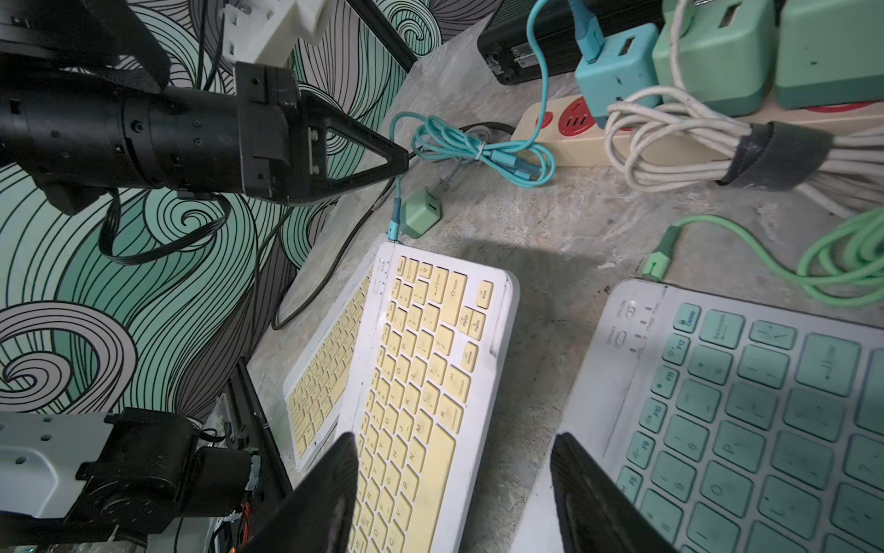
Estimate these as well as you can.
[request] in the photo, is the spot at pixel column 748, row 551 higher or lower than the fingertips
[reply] lower
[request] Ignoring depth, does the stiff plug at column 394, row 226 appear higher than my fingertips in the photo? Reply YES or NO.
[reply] YES
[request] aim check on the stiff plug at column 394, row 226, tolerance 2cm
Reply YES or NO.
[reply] NO
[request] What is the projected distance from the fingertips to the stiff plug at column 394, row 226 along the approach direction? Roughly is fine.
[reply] 9in
